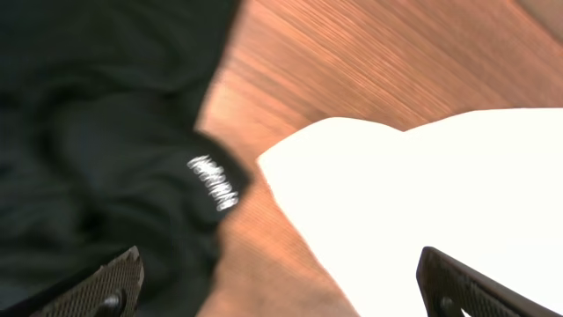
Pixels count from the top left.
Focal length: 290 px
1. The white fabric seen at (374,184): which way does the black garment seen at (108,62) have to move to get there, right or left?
Right.
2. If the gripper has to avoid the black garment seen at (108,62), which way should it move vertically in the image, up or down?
Down.
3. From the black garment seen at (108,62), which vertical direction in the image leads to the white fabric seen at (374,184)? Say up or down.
Down.
